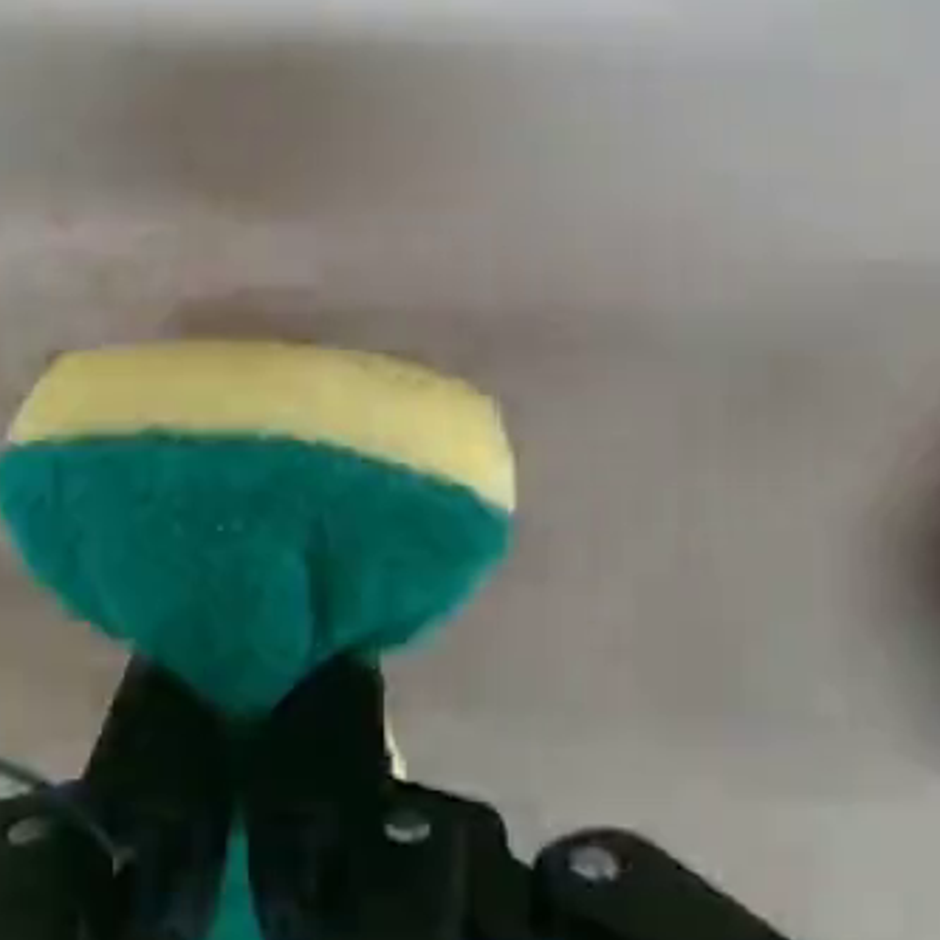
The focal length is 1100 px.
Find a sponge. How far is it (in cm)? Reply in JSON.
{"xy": [255, 506], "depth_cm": 13.5}
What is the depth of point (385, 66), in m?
0.21
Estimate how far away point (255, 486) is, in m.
0.14
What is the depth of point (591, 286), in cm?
22.0
